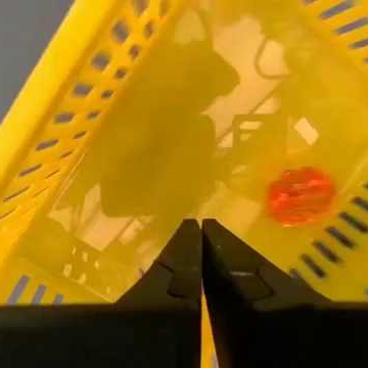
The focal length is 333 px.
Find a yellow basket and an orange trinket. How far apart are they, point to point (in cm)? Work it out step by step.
Yellow basket: at (145, 133), depth ~ 11.1 cm
Orange trinket: at (300, 196), depth ~ 11.9 cm
Gap across the image ~ 6.0 cm
Depth gap = 11.9 - 11.1 = 0.8 cm
Distance = sqrt(gap across the image**2 + depth gap**2) = sqrt(6.0**2 + 0.8**2) = 6.1 cm
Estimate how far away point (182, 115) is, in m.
0.110
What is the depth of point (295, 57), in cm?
10.8
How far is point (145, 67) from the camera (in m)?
0.104
